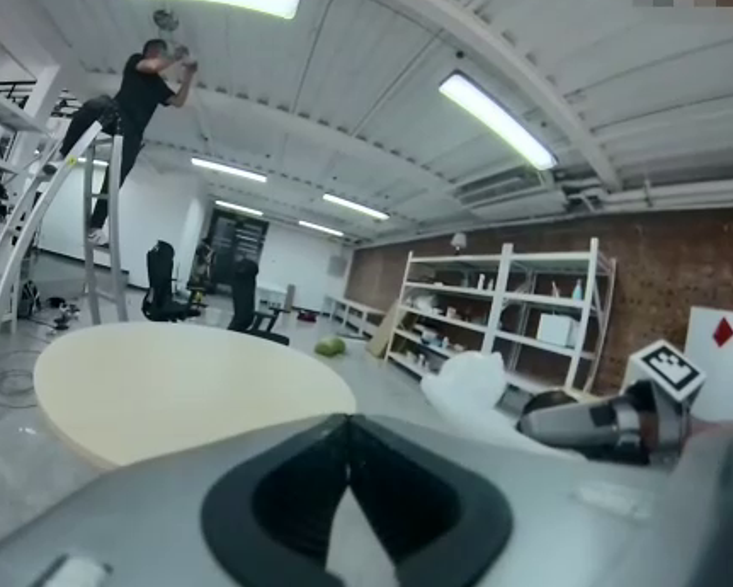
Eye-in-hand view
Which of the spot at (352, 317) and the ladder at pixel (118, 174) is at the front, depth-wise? the ladder at pixel (118, 174)
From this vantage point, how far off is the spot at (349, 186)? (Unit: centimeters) about 396.5 centimeters
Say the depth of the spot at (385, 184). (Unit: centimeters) about 365.3 centimeters
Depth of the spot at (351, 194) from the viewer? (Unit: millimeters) about 4303 millimeters
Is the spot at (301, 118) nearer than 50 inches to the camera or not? nope
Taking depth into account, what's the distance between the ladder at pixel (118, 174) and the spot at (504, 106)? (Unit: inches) about 92.9 inches
